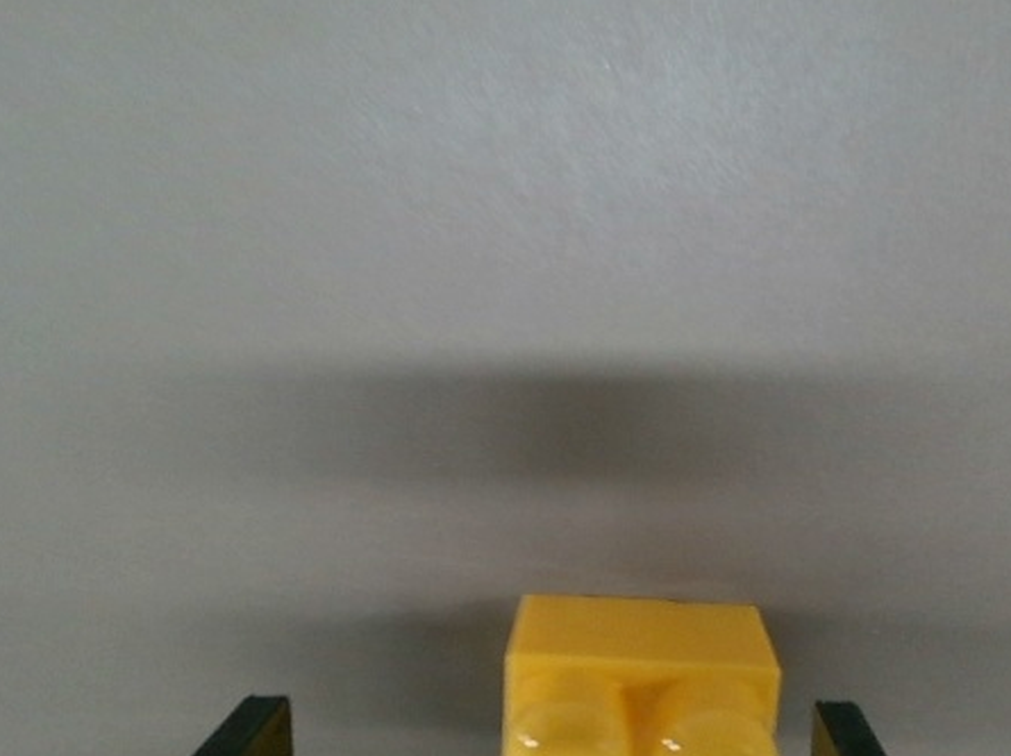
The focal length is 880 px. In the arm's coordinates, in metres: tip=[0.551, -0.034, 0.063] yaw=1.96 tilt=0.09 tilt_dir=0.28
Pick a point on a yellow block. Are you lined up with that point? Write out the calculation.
Yellow block: at (639, 707)
Where the gripper would land: (575, 571)
Error right in the picture ≈ 0.016 m
Error up in the picture ≈ -0.019 m
Picture right, in the arm's axes = (cos(yaw), sin(yaw)) = (cos(1.96), sin(1.96)) = (-0.379, 0.925)
Picture up, in the arm's axes = (-sin(yaw), cos(yaw)) = (-0.925, -0.379)
Move = error right × picture right + error up × picture up = 0.016 × (-0.379, 0.925) + (-0.019) × (-0.925, -0.379) = (0.012, 0.022) m
New position = tip + move = (0.551, -0.034) + (0.012, 0.022) = (0.563, -0.012) m
Distance to move = √(0.012² + 0.022²) = 0.025 m
Lined up (within 0.02 m)? 0.025 ≥ 0.02, so no
